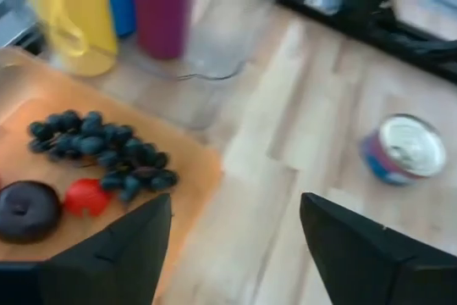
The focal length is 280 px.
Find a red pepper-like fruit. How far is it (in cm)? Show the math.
Location: (87, 198)
Endpoints: (72, 184), (101, 213)
Apparent size = √((101 - 72)² + (213 - 184)²) = 41 px
Physical size ≈ 3.8 cm
Distance = focal length × physical size / apparent size = 280 × 3.8 / 41 = 26.0 cm
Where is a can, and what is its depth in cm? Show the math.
Location: (403, 151)
Endpoints: (378, 178), (432, 126)
Apparent size = √((432 - 378)² + (178 - 126)²) = 75 px
Physical size ≈ 9.2 cm
Distance = focal length × physical size / apparent size = 280 × 9.2 / 75 = 34.3 cm
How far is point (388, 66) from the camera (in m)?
0.444
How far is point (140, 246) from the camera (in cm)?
7.2
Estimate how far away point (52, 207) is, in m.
0.236
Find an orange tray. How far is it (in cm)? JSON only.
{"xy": [8, 91], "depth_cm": 30.2}
